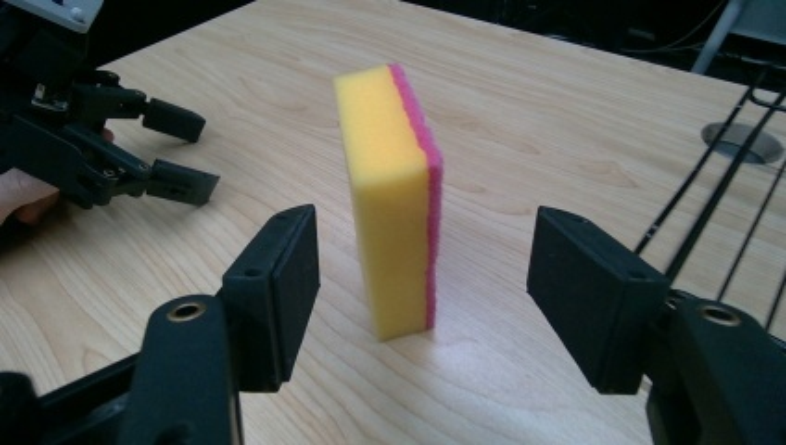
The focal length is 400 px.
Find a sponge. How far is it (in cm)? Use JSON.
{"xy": [390, 199], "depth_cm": 13.0}
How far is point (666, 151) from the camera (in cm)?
28.5
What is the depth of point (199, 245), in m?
0.25
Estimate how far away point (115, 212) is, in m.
0.28
